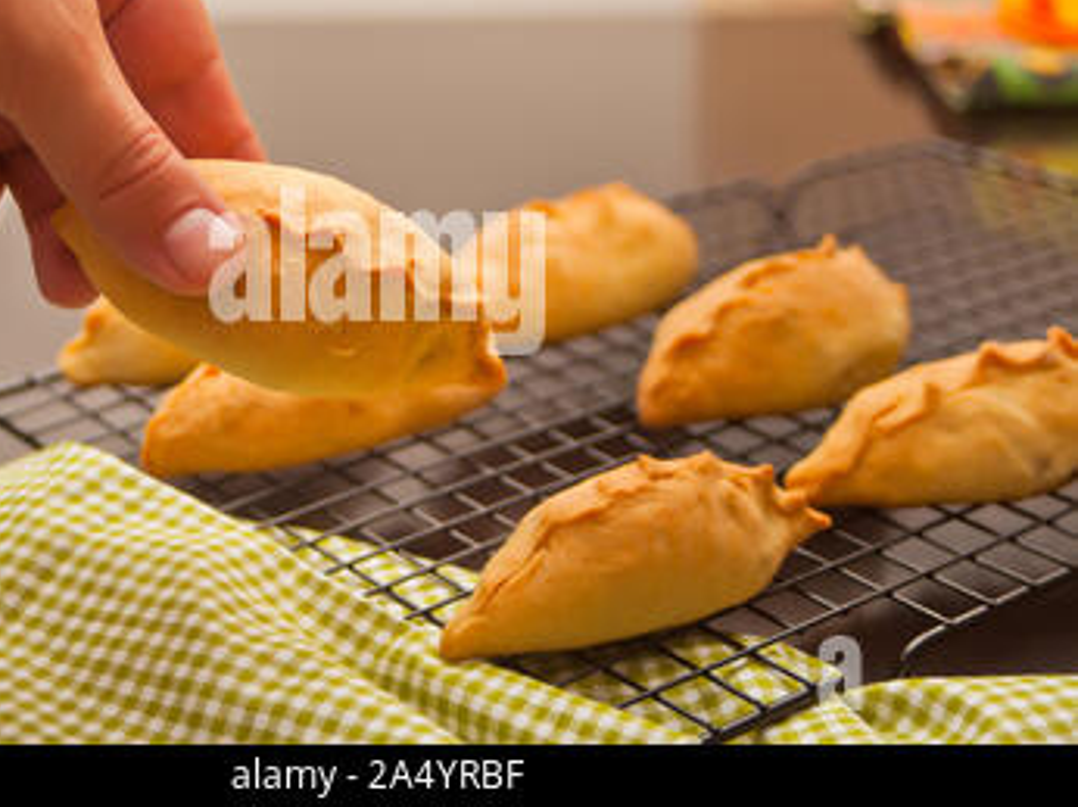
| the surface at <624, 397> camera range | 75.1 cm |
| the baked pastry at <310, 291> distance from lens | 59.1 cm |
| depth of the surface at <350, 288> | 58.9 cm |
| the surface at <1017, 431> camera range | 68.2 cm |
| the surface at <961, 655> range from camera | 61.7 cm |
